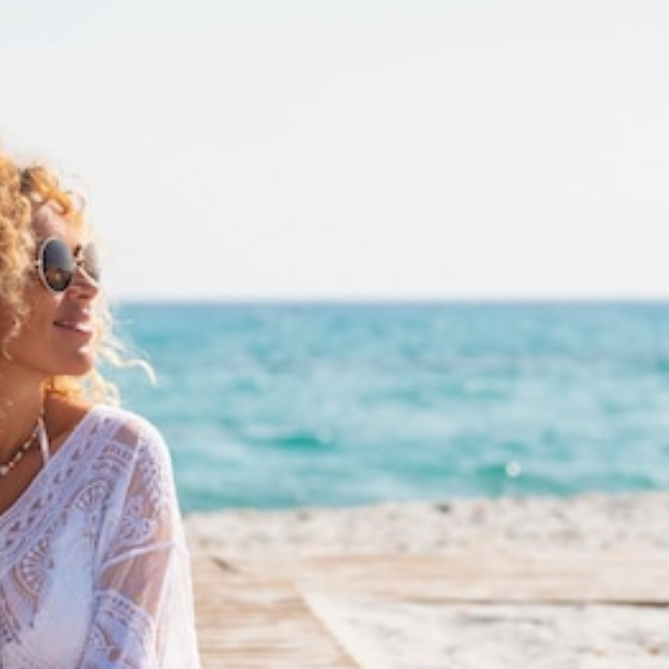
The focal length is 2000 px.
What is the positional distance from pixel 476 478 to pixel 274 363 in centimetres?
2644

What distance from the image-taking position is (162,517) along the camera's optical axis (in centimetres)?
356

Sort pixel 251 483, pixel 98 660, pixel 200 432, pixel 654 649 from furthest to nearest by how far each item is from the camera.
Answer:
1. pixel 200 432
2. pixel 251 483
3. pixel 654 649
4. pixel 98 660

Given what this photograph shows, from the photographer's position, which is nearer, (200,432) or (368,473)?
(368,473)

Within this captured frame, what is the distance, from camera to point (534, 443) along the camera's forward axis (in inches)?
1094

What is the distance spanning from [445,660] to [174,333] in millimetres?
66504

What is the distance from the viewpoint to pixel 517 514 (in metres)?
16.0

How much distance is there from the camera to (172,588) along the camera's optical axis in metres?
3.57

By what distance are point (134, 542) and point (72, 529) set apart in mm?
112

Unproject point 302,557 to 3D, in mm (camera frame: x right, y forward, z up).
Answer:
(-173, 10822, -1212)

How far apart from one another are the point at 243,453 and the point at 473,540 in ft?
40.5

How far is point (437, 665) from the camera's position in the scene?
7.75 metres

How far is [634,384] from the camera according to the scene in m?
42.8

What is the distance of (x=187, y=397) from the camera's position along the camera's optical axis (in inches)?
1471

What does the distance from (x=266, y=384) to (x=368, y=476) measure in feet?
58.1

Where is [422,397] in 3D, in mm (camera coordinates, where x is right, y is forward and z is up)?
(1644, 37506, -1174)

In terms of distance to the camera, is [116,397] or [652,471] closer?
[116,397]

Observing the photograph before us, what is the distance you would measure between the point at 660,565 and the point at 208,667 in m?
3.89

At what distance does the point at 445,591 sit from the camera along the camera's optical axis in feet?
31.0

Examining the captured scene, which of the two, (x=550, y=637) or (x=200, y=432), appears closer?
(x=550, y=637)

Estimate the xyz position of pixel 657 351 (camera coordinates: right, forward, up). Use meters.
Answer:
(9.52, 59.50, -0.50)

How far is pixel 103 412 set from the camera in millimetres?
3631

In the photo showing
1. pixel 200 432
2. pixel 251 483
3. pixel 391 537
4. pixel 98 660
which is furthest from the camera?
pixel 200 432
